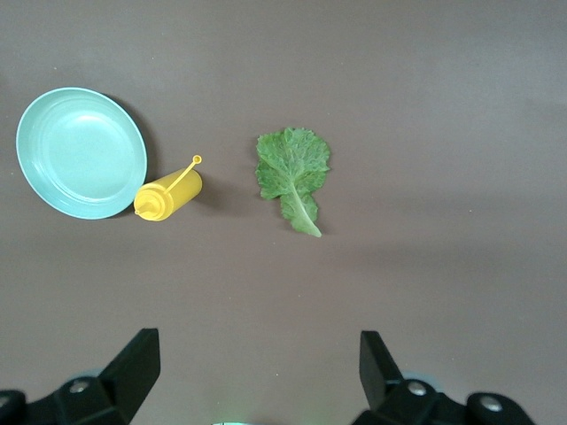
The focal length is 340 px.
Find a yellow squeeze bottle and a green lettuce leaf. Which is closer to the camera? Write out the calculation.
Yellow squeeze bottle: at (162, 197), depth ≈ 40.2 cm
Green lettuce leaf: at (292, 168), depth ≈ 51.7 cm
Comparison: 40.2 < 51.7
Answer: yellow squeeze bottle
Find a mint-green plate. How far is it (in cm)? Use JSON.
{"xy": [80, 145], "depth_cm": 53.0}
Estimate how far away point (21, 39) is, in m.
0.497
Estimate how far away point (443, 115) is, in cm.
50.8
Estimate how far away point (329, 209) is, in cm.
55.1
